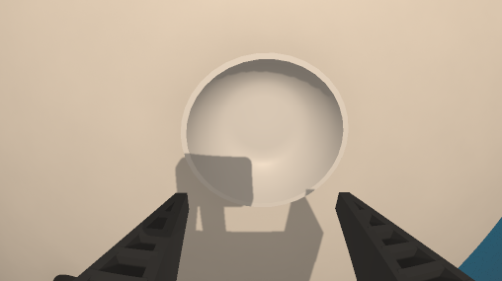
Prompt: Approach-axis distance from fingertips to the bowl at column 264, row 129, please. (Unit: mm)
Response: 66 millimeters

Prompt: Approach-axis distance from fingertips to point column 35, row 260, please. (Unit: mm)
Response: 71 millimeters

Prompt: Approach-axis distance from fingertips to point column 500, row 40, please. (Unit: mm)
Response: 69 millimeters

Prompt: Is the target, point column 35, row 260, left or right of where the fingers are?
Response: left

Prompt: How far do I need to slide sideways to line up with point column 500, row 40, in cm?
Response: right: 19.4 centimeters

